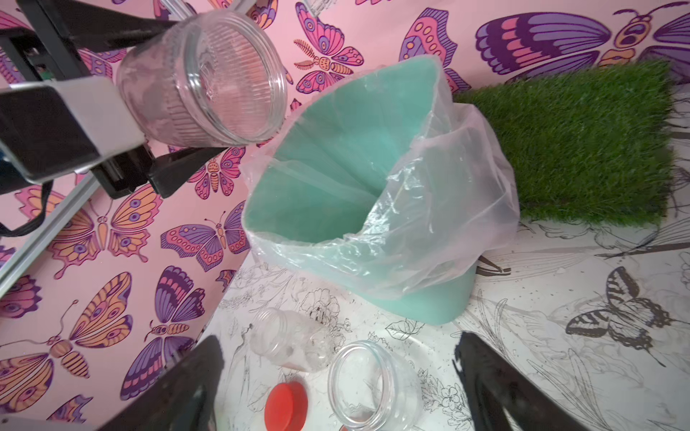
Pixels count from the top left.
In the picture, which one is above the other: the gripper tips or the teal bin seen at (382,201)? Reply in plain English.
The teal bin seen at (382,201) appears above the gripper tips in the picture.
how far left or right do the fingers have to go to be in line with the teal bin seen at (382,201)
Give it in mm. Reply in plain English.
26 millimetres right, approximately.
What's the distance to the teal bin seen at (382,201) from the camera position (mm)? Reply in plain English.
155 millimetres or so.
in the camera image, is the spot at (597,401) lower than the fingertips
Yes.
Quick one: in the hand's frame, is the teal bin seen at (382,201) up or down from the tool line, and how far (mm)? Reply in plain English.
Shift 24 millimetres up to line up.
